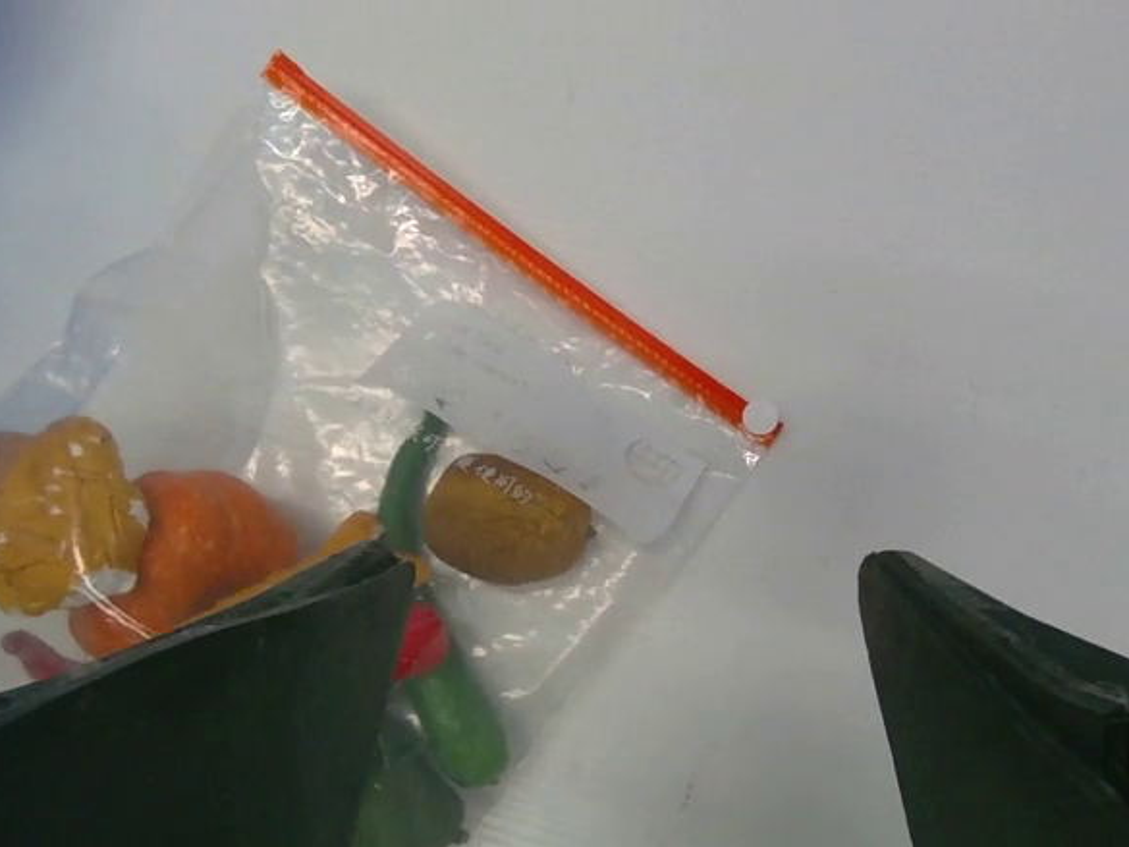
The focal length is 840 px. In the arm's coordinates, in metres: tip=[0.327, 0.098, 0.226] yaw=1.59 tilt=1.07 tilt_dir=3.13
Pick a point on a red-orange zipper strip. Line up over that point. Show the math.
Red-orange zipper strip: at (286, 76)
Going straight down, the gripper lands at: (615, 599)
Offset right in the image ≈ -0.159 m
Offset up in the image ≈ 0.243 m
Image right, in the arm's axes = (cos(yaw), sin(yaw)) = (cos(1.59), sin(1.59)) = (-0.019, 1.000)
Image up, in the arm's axes = (-sin(yaw), cos(yaw)) = (-1.000, -0.019)
Move = offset right × image right + offset up × image up = -0.159 × (-0.019, 1.000) + 0.243 × (-1.000, -0.019) = (-0.240, -0.164) m
Target = tip + move = (0.327, 0.098) + (-0.240, -0.164) = (0.087, -0.066) m
Distance to move = √((-0.240)² + (-0.164)²) = 0.291 m
Already lined up (within 0.02 m)? 0.291 ≥ 0.02, so no
